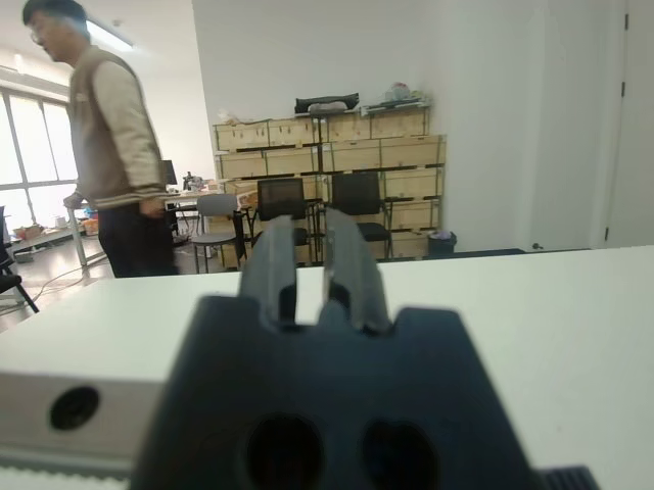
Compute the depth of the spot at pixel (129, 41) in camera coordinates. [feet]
12.2 ft.
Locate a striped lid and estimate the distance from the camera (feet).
The camera can't see the striped lid from here.
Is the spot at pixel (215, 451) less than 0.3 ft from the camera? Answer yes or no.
Yes.
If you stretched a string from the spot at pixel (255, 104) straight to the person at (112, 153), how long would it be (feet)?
6.7 ft.
